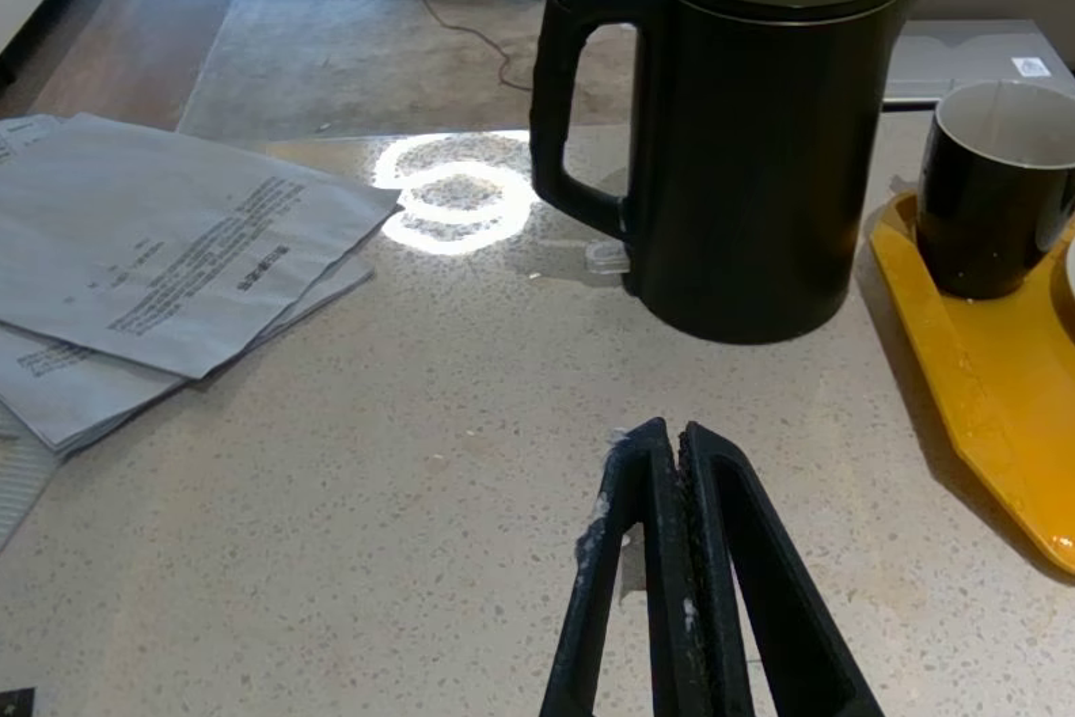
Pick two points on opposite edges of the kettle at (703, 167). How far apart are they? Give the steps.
Physical size ≈ 17.6 cm
Opposite edges: (532, 167), (868, 167)
Size in the image = 868 - 532 = 336 px
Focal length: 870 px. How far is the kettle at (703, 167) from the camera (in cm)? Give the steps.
Distance = focal length × physical size / size in the image = 870 × 17.6 / 336 = 45.6 cm
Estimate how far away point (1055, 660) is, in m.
0.379
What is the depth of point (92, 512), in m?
0.440
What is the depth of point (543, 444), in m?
0.462
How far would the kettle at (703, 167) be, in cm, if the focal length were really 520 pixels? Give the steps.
Distance = focal length × physical size / size in the image = 520 × 17.6 / 336 = 27.2 cm
